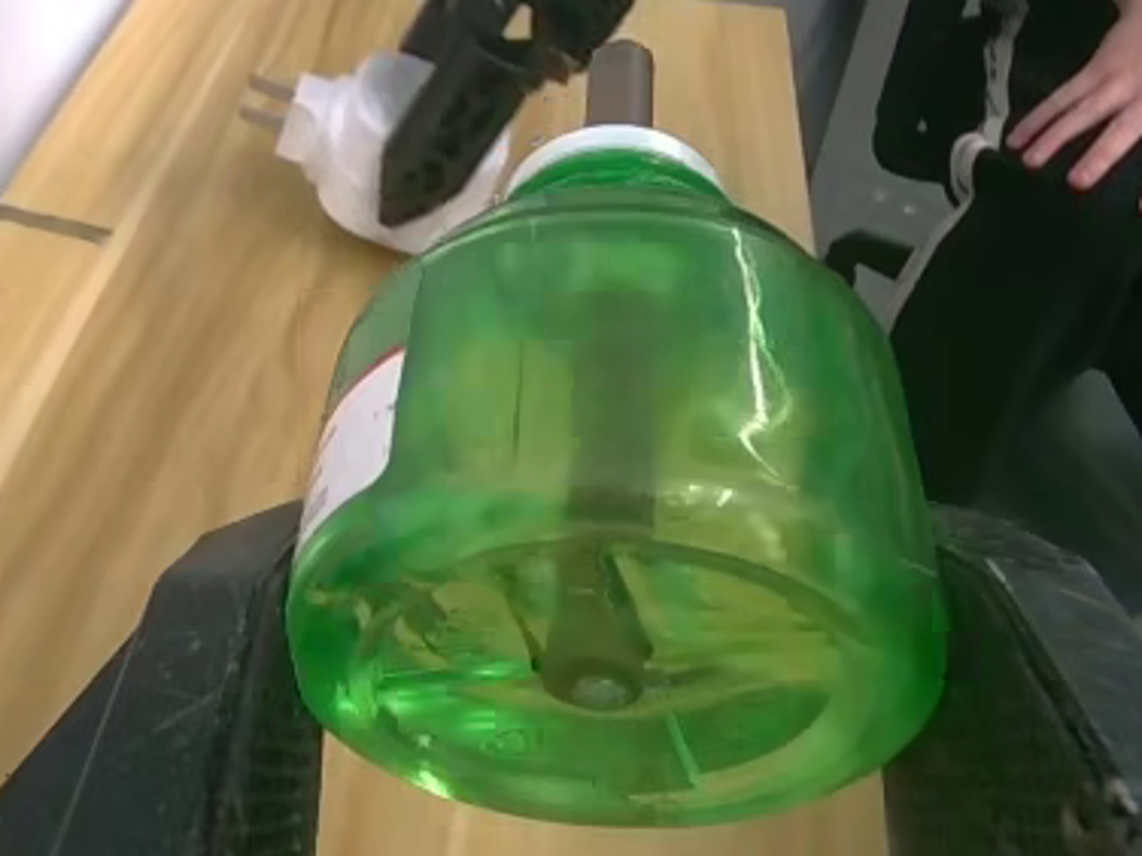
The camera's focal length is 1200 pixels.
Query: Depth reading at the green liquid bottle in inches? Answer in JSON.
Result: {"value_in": 2.6}
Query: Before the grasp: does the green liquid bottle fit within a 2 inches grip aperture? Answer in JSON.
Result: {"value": true}
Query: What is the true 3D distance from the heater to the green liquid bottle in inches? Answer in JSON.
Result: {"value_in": 12.1}
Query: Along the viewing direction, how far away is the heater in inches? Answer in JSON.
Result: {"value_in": 14.0}
